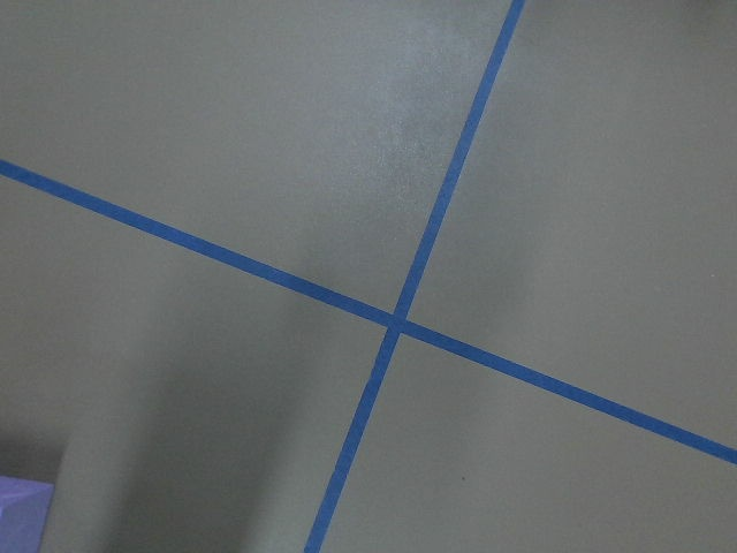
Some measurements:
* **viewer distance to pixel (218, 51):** 40.8 centimetres
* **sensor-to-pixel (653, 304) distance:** 40.9 centimetres
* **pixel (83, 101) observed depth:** 38.9 centimetres
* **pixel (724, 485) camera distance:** 39.1 centimetres
